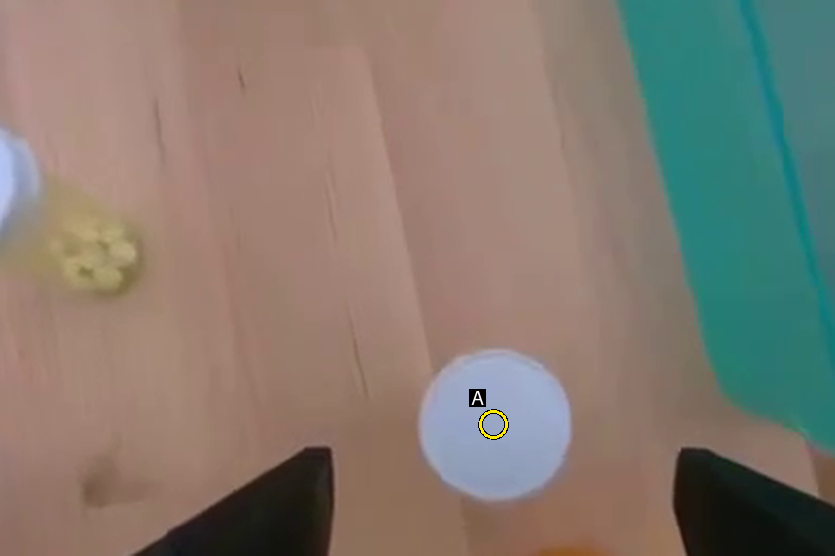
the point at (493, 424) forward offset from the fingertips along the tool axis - 11 mm
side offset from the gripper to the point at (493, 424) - 1 mm to the left
